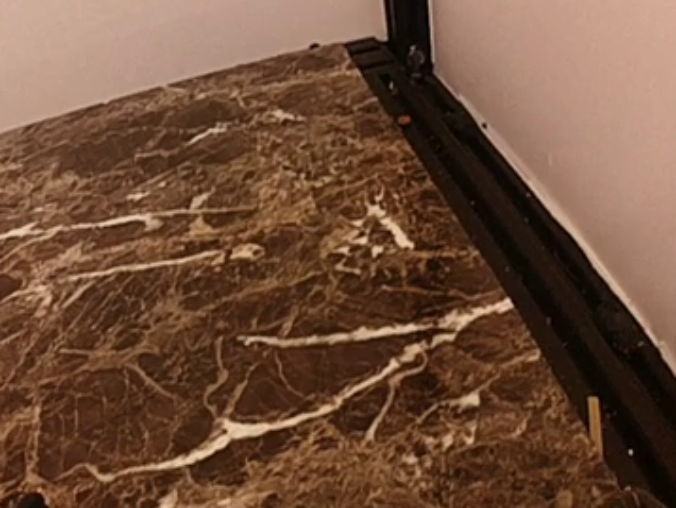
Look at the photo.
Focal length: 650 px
<question>Estimate the extra distance from the camera to the point at x=246, y=321 compared with the point at x=490, y=457. [cm]</question>
<answer>6.5</answer>
<question>How far is the point at x=448, y=212 to the point at x=386, y=135 in cm?</question>
<answer>8.3</answer>
<question>Give the depth of the point at x=204, y=301 relative to the camera. [cm]</question>
<answer>29.6</answer>
<question>Checking: how far is the point at x=642, y=204 from my camera right now in cm?</question>
<answer>28.0</answer>
<question>How far away does the point at x=386, y=135 sit from the point where this was shot in cm?</question>
<answer>38.0</answer>
<question>how far between the point at x=2, y=350 and the point at x=642, y=204
[cm]</question>
<answer>31.4</answer>
<question>Give me the range from the camera to the point at x=448, y=212. [cm]</question>
<answer>32.0</answer>
